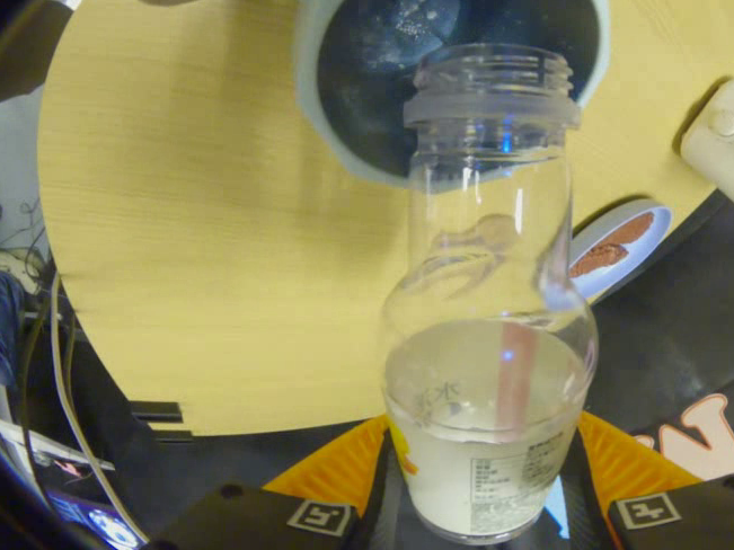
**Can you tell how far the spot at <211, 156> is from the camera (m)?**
~0.195 m

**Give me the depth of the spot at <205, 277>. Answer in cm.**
~27.1 cm

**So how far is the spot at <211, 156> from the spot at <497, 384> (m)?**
~0.202 m

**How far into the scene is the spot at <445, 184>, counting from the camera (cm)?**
~7.9 cm

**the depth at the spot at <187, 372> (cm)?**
~37.0 cm

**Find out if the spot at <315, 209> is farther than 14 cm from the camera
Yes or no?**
Yes

